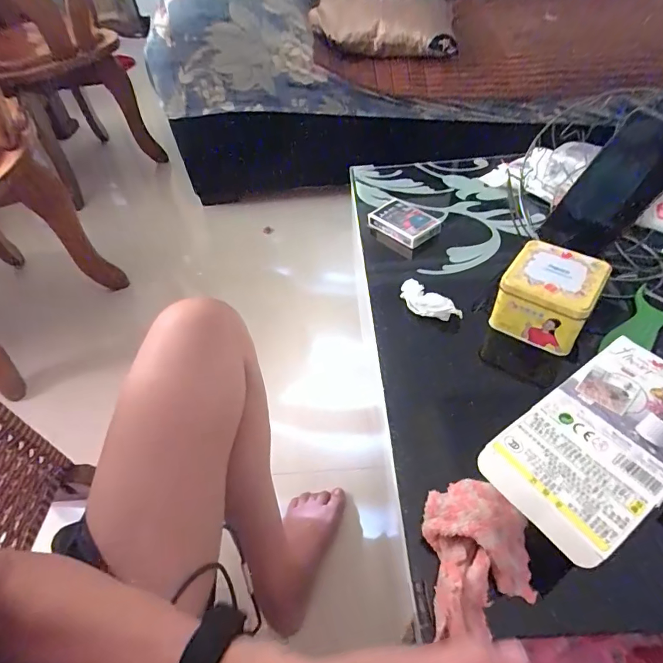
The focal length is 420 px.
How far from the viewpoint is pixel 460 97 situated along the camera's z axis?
3.467 ft

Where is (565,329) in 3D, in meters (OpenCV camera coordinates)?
(0.243, -0.002, 0.437)

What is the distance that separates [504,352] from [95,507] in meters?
0.473

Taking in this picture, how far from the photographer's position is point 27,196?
856 millimetres

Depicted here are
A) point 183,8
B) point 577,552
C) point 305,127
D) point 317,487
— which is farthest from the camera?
point 305,127

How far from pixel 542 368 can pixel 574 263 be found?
0.126 metres

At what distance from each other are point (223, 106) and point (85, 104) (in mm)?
634

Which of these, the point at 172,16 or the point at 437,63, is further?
the point at 437,63

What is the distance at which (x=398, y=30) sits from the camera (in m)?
1.028

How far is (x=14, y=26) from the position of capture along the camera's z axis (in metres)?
1.244

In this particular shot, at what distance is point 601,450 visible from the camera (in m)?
0.322

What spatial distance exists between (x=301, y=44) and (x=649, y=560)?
1146 mm

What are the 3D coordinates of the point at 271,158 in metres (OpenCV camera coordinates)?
(-0.177, -0.513, 1.252)

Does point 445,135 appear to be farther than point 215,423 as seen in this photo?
Yes

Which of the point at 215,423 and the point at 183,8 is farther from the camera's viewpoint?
the point at 183,8

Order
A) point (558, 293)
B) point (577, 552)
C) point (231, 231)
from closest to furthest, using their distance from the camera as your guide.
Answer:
point (577, 552) < point (558, 293) < point (231, 231)

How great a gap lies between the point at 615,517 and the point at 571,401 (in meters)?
0.093

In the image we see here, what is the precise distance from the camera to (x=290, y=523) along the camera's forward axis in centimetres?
66.1

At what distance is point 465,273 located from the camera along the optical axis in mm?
558

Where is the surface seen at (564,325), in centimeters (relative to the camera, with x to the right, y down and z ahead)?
(24.1, -0.6, 43.6)

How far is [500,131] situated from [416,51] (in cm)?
30.6

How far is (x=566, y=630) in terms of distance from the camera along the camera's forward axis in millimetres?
353

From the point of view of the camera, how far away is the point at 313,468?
29.82 inches
